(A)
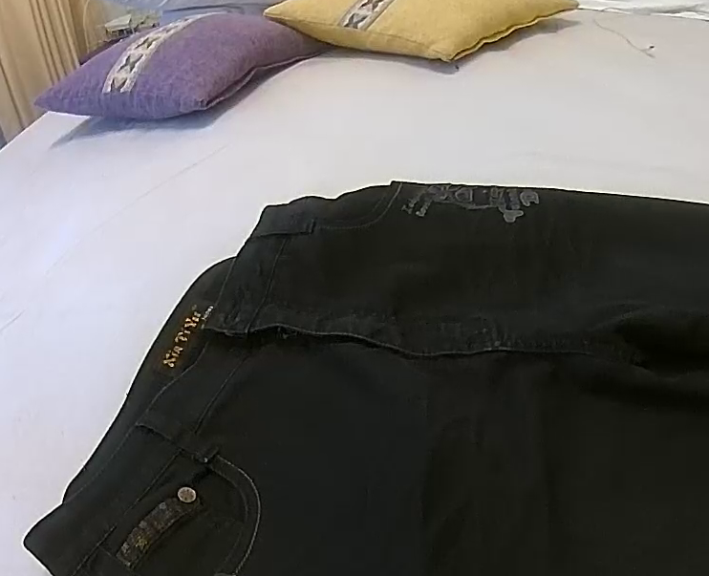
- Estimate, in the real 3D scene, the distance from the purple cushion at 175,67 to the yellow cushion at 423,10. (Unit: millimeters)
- Looks like 419 mm.
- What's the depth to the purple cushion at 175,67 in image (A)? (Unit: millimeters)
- It's roughly 915 mm from the lens.
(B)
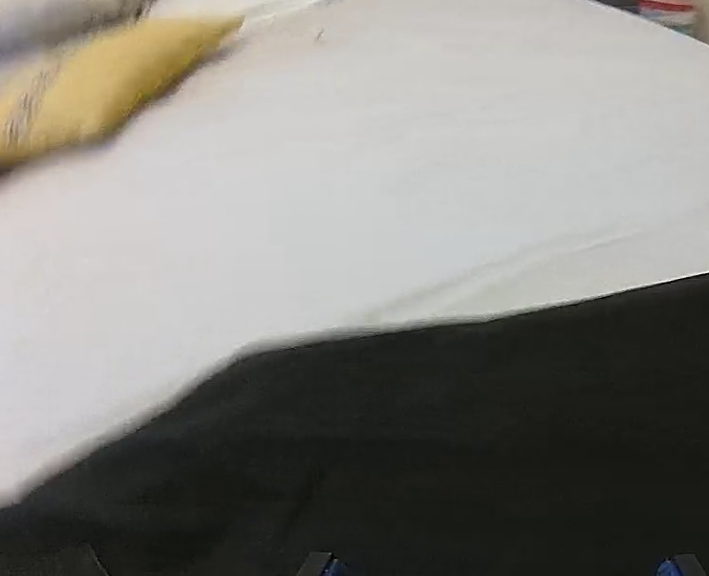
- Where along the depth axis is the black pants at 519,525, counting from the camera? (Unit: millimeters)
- 238 mm from the camera.
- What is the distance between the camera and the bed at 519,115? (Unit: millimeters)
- Depth: 636 mm.
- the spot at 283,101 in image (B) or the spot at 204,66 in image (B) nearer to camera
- Closer: the spot at 283,101 in image (B)
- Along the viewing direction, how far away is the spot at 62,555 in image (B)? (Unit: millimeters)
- About 289 mm from the camera.
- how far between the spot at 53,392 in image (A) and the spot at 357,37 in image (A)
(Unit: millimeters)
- Somewhere around 768 mm.
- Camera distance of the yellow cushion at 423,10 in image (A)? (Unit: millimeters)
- 943 mm or so.
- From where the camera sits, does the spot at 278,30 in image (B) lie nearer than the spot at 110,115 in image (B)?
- nope
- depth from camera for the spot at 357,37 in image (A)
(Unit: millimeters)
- The camera is 989 mm from the spot at 357,37 in image (A).
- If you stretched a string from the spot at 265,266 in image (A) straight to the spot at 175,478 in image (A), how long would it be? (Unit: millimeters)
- They're about 209 mm apart.
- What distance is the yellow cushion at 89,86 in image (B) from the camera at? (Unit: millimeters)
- Looks like 888 mm.
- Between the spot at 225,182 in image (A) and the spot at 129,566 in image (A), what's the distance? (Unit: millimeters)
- Around 519 mm, point to point.
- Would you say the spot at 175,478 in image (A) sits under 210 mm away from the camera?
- nope
